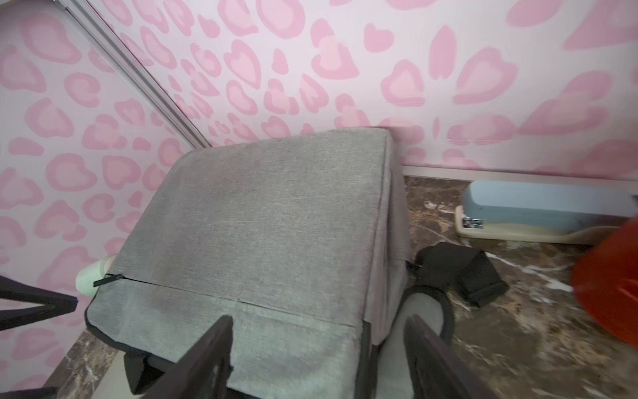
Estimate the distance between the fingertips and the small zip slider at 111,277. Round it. Something like 37 centimeters.
